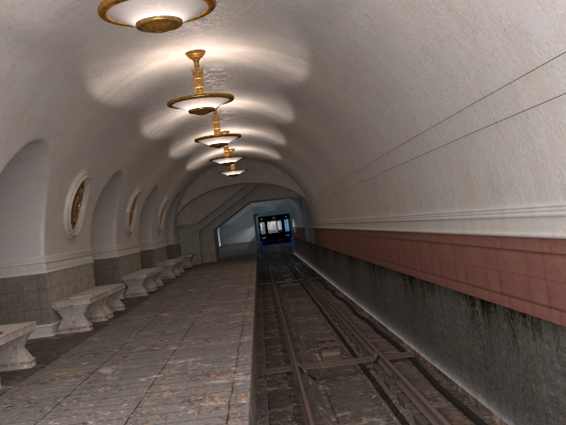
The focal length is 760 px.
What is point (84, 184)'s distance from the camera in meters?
13.7

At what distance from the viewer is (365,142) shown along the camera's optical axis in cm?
1257

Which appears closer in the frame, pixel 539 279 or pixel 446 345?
pixel 539 279

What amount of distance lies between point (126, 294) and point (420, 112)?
11.1 metres

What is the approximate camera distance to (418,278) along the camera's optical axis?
11.2 metres

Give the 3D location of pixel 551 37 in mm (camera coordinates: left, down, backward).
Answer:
(-1713, -1116, -4827)

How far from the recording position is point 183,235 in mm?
31963

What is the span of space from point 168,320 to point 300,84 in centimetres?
438

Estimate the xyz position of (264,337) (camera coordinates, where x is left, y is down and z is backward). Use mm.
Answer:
(401, 2624, -16175)

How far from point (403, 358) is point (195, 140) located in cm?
650

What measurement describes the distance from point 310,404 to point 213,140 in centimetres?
755

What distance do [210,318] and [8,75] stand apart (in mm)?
5127

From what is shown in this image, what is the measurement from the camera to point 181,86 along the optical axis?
13497 mm

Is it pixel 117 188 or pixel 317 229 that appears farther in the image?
pixel 317 229

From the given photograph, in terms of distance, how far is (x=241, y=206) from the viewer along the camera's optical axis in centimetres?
3289

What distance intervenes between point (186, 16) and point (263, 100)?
909 centimetres

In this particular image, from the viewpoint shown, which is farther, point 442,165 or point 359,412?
point 359,412

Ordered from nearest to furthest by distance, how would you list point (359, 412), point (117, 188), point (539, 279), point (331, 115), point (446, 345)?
point (539, 279), point (359, 412), point (446, 345), point (331, 115), point (117, 188)

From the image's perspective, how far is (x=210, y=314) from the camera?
12.2 metres

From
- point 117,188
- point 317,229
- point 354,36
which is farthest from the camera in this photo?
point 317,229

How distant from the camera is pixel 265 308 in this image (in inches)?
857

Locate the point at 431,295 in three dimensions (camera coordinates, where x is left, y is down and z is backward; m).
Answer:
(-2.11, 1.17, -10.87)

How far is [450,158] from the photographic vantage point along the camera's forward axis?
824 centimetres
